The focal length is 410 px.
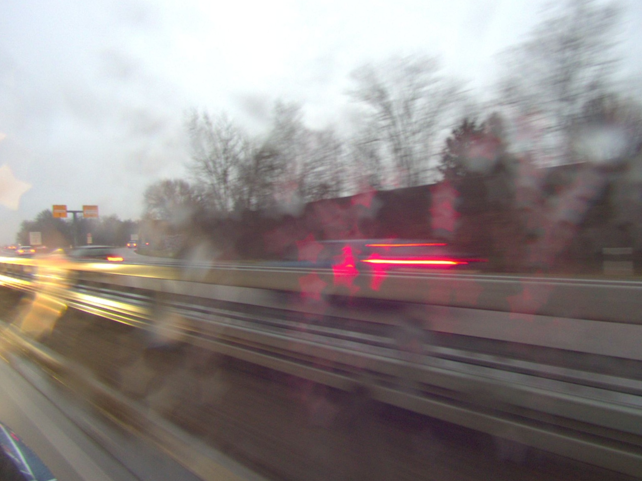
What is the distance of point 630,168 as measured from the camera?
56.3ft

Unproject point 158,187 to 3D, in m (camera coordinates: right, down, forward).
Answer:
(-28.49, -9.13, 73.89)

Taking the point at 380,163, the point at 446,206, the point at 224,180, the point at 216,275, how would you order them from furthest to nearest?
the point at 224,180
the point at 446,206
the point at 380,163
the point at 216,275

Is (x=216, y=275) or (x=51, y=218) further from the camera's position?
(x=51, y=218)

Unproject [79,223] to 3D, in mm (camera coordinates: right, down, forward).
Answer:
(-37756, -2622, 66500)

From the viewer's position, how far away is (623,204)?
19.5 metres

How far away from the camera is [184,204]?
70.6 m

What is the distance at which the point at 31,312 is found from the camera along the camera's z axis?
9383mm

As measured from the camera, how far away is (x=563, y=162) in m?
19.8

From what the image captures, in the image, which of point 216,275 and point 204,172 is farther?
point 204,172

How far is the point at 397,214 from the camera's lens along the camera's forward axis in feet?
97.4

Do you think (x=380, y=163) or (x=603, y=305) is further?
(x=380, y=163)

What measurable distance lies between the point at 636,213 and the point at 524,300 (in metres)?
18.4

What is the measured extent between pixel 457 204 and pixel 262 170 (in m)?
19.5

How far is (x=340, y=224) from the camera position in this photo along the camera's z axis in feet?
98.9

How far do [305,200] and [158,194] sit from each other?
1797 inches

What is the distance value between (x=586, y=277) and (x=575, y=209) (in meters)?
17.6

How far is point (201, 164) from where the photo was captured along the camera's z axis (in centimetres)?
4101

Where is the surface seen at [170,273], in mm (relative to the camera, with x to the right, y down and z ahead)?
(-1903, 402, 5318)

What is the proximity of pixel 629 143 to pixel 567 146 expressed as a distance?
235cm

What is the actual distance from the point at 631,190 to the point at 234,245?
2924cm

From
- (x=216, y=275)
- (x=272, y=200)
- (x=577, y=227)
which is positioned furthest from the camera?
(x=272, y=200)

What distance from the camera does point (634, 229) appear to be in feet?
54.9
